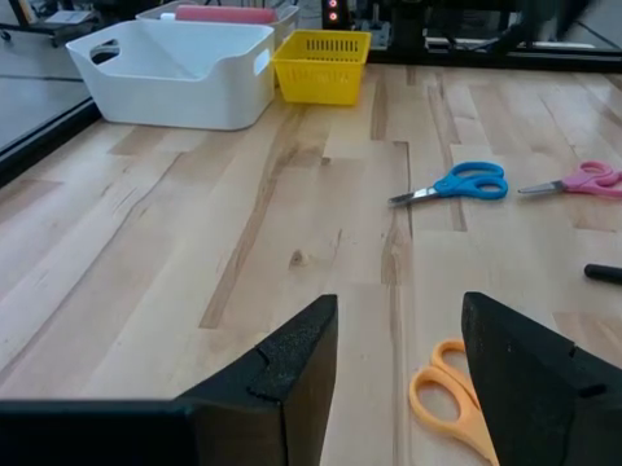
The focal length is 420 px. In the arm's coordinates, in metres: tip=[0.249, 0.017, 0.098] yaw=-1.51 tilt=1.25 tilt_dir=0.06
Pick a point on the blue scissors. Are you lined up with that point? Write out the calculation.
Blue scissors: at (482, 185)
Spot straight below the gripper: below the image
Offset right in the image ≈ 0.100 m
Offset up in the image ≈ 0.259 m
Image right, in the arm's axes = (cos(yaw), sin(yaw)) = (cos(-1.51), sin(-1.51)) = (0.061, -0.998)
Image up, in the arm's axes = (-sin(yaw), cos(yaw)) = (0.998, 0.061)
Move = offset right * image right + offset up * image up = 0.100 * (0.061, -0.998) + 0.259 * (0.998, 0.061) = (0.265, -0.084) m
Goal = tip + move = (0.249, 0.017) + (0.265, -0.084) = (0.514, -0.067) m
Length of the move = sqrt(0.265^2 + (-0.084)^2) = 0.278 m
Lined up (within 0.02 m)? 0.278 >= 0.02, so no
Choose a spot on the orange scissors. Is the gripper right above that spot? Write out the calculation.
Orange scissors: at (468, 427)
Spot straight below the gripper: below the image
Offset right in the image ≈ 0.041 m
Offset up in the image ≈ 0.026 m
Image right, in the arm's axes = (cos(yaw), sin(yaw)) = (cos(-1.51), sin(-1.51)) = (0.061, -0.998)
Image up, in the arm's axes = (-sin(yaw), cos(yaw)) = (0.998, 0.061)
Move = offset right * image right + offset up * image up = 0.041 * (0.061, -0.998) + 0.026 * (0.998, 0.061) = (0.028, -0.039) m
Goal = tip + move = (0.249, 0.017) + (0.028, -0.039) = (0.277, -0.022) m
Length of the move = sqrt(0.028^2 + (-0.039)^2) = 0.048 m
Lined up (within 0.02 m)? 0.048 >= 0.02, so no
